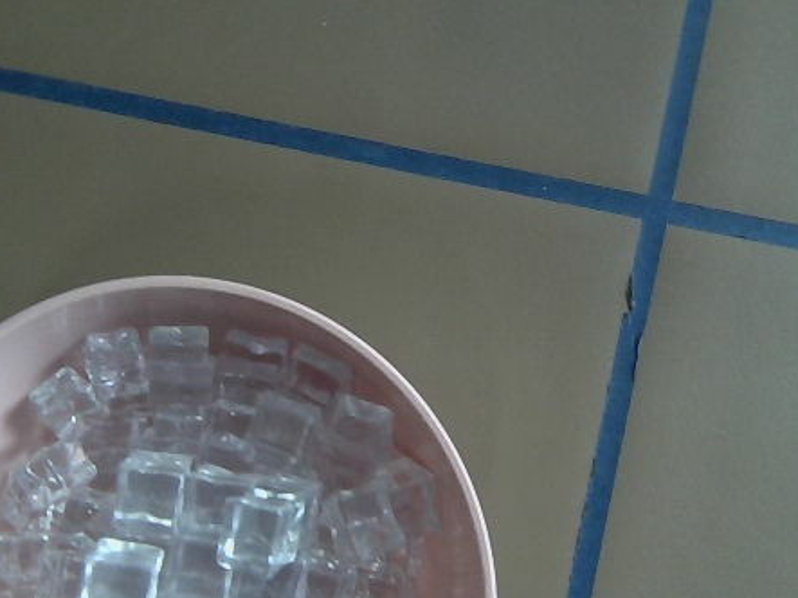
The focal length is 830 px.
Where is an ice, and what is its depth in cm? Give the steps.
Position in the image: (121, 568)
Edges: (85, 575), (156, 588)
Apparent size = sqrt((156 - 85)^2 + (588 - 575)^2) = 72 px
Actual size: about 2.7 cm
Distance = focal length * actual size / apparent size = 830 * 2.7 / 72 = 31.1 cm
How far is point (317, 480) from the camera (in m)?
0.30
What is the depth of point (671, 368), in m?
0.35
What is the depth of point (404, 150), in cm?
35.2
